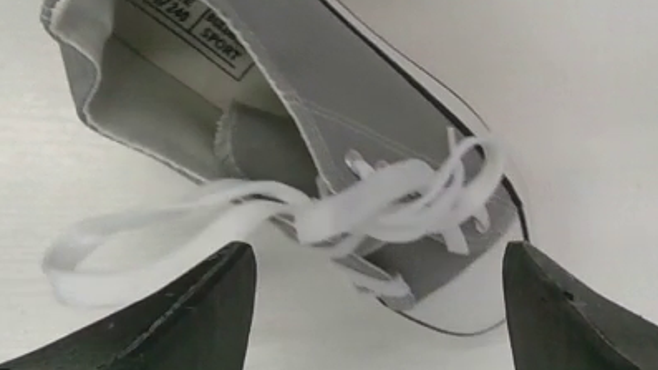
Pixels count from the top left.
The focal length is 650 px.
lateral offset of the grey sneaker @ [319, 163] from the gripper fingers? (in cm) Count right as positive.
-2
How much further along its pointing direction must the tool tip go to reach the level of the grey sneaker @ [319, 163]? (in cm)
5
